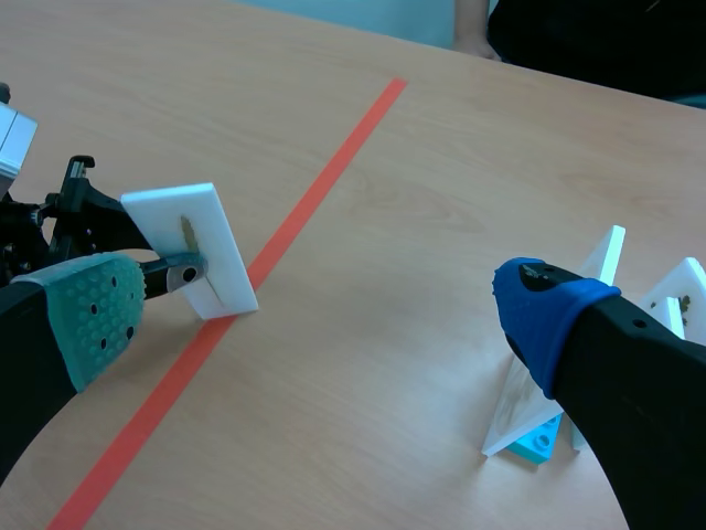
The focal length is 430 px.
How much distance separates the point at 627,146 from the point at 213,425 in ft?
1.651

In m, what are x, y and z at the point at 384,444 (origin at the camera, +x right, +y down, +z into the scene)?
(0.017, 0.127, 0.301)

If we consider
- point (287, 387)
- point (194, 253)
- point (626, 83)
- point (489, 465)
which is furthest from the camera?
point (626, 83)

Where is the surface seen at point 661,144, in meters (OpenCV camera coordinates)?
(0.339, -0.134, 0.480)

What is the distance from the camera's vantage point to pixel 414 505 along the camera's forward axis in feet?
0.916

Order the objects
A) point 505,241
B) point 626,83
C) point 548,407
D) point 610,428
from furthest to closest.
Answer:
point 626,83, point 505,241, point 548,407, point 610,428

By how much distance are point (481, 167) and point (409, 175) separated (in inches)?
3.07

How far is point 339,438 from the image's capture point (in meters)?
0.303

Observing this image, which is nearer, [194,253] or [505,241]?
[194,253]

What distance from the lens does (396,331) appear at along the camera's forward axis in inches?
13.77

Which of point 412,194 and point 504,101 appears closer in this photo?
point 412,194

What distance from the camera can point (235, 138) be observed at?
48.5 cm

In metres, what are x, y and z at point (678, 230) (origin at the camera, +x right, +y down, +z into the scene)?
(0.307, -0.031, 0.410)

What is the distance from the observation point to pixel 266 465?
292mm

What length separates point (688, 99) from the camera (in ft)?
2.300

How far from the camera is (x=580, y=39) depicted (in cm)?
69.2

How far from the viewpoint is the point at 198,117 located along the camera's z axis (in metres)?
0.508

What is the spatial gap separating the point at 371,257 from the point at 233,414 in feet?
0.566

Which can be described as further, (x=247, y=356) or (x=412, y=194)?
(x=412, y=194)

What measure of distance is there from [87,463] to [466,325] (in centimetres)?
29.3

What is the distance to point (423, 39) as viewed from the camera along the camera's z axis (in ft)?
3.510

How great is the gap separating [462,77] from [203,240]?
0.429 meters

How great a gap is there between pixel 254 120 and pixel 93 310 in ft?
1.477
